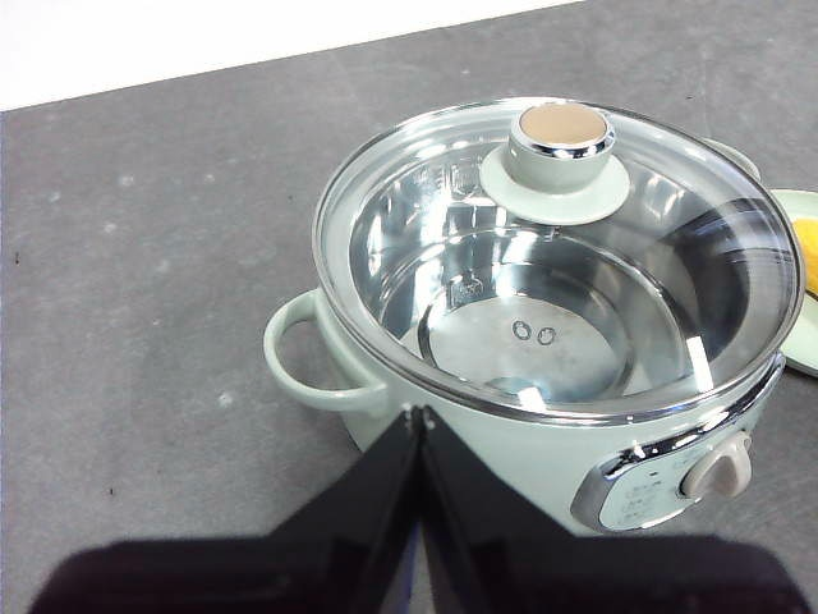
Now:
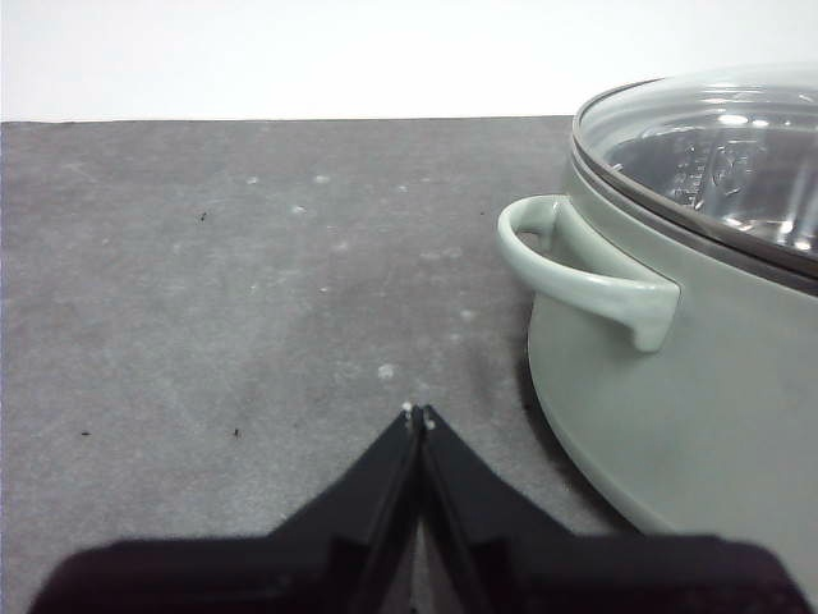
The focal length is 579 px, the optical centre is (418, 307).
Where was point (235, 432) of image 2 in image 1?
[110, 491]
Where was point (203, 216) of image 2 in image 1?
[17, 258]
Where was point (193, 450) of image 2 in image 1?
[80, 517]
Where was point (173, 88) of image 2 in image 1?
out of view
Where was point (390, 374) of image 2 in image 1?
[229, 401]
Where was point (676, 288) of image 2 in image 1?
[385, 385]
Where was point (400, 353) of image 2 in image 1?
[235, 378]
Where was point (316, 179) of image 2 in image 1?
[121, 182]
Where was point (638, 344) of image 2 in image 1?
[373, 417]
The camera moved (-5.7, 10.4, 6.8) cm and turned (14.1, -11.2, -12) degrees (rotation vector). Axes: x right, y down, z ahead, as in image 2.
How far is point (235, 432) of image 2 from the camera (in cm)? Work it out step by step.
In image 1: (110, 491)
Lens distortion: small
With the camera's turn undone = (110, 491) rotated by (-14.1, 11.2, 12) degrees = (175, 578)
Shift in y = 578 − 432 = 146 px
Pixels from centre = 578 − 307 = 271 px
Depth = (focal length × move down − pixels from centre × move ahead) / shift = (579 × 10.4 − 271 × 6.8) / 146 = (6021.6 − 1842.8) / 146 = 4178.8 / 146 = 28.6 cm
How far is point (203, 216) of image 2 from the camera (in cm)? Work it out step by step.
In image 1: (17, 258)
Lens distortion: small
With the camera's turn undone = (17, 258) rotated by (-14.1, 11.2, 12) degrees = (170, 335)
Shift in y = 335 − 216 = 119 px
Pixels from centre = 335 − 307 = 28 px
Depth = (focal length × move down − pixels from centre × move ahead) / shift = (579 × 10.4 − 28 × 6.8) / 119 = (6021.6 − 190.4) / 119 = 5831.2 / 119 = 49.0 cm
